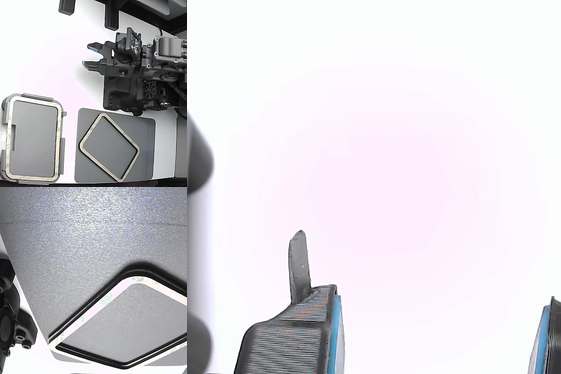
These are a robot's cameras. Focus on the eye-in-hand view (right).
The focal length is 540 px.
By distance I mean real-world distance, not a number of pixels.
The direct distance between pixel (277, 84) and pixel (462, 60) works out to 5 inches.
From the lens, pixel (277, 84) is about 14 inches away.
The depth of pixel (238, 138) is 13 inches.
The distance of pixel (249, 177) from pixel (382, 121) is about 3 inches.
Taking depth into account, pixel (379, 211) and pixel (238, 138) are 4 inches apart.
